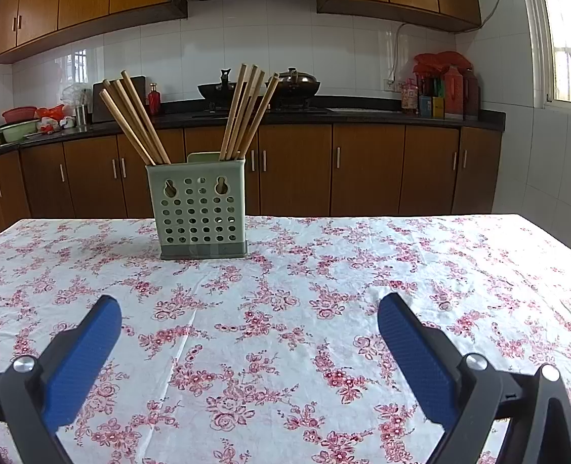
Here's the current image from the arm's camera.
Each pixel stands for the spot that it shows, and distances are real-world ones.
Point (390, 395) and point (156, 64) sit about 215.7 centimeters from each other.
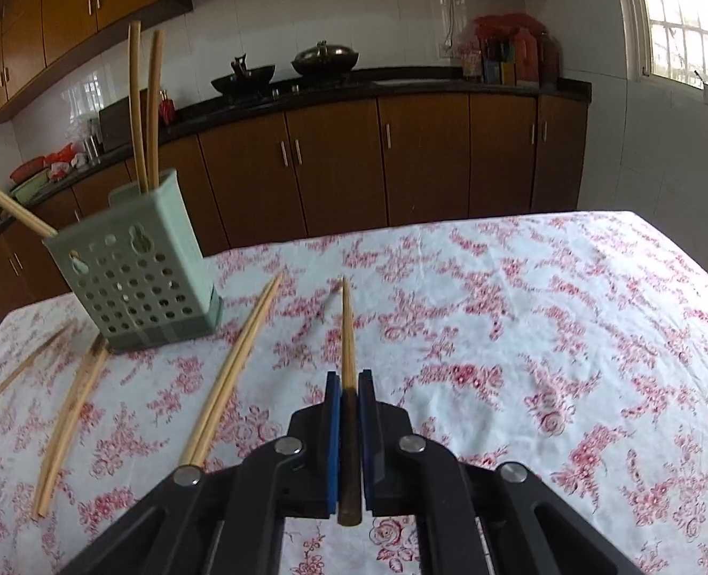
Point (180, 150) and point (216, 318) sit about 120.0 centimeters from each other.
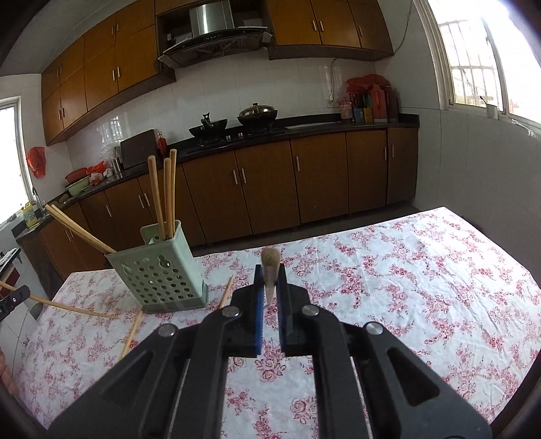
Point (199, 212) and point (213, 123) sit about 64.7 centimeters from each other.
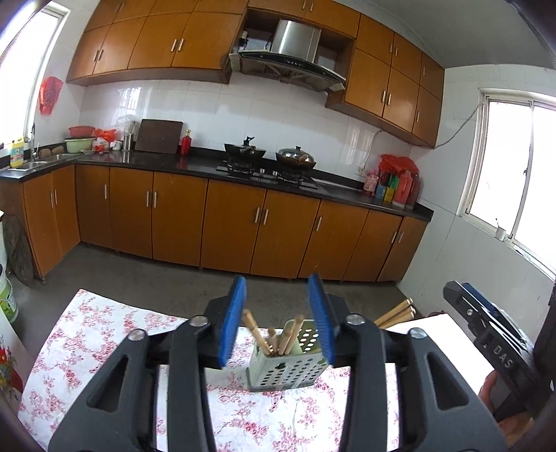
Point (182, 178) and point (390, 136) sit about 195.0 centimeters from each other.
